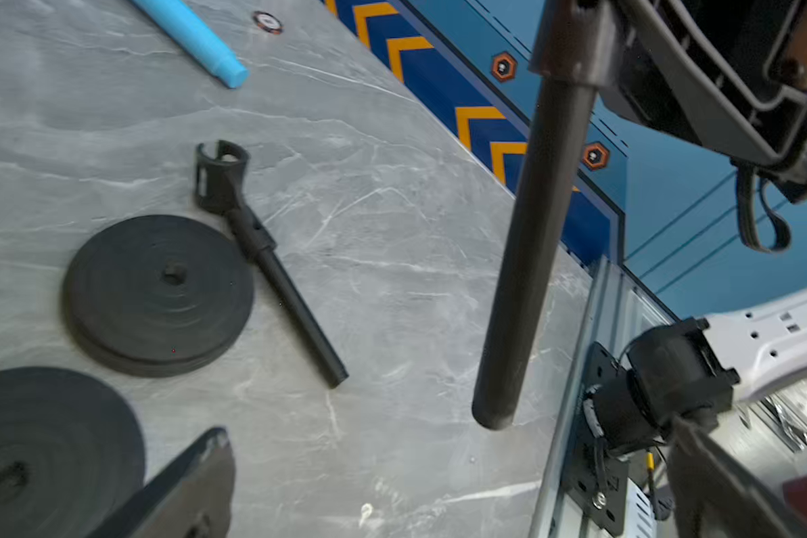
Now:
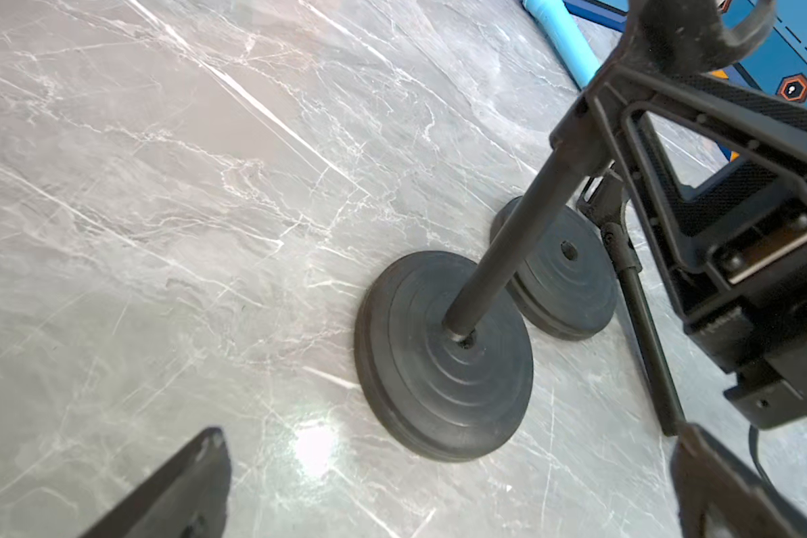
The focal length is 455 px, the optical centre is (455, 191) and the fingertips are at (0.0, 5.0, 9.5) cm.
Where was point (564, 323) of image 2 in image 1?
[182, 360]
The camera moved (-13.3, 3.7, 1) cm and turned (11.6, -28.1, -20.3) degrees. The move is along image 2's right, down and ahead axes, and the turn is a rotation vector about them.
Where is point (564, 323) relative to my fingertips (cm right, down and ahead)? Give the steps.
Match in image 1: (182, 360)
Lens distortion: small
With the camera's turn undone = (182, 360) rotated by (-11.6, 28.1, 20.3) degrees = (369, 372)
Disparity in x = 369 - 564 = -195 px
Pixels from centre = 369 - 455 = -86 px
Depth = (focal length · move right - pixels from centre · move ahead) / disparity = (455 · (-13.3) - (-86) · 1) / (-195) = (-6051.5 - (-86)) / (-195) = -5965.5 / (-195) = 30.6 cm
Right of the camera ≈ 7.3 cm
Down from the camera ≈ 8.3 cm
From the fingertips = (right, down, depth) - fingertips = (7.3, 8.3, 30.6) - (0.0, 5.0, 9.5) = (7.3, 3.3, 21.1) cm
If I closed now, would that point be between the fingertips? no
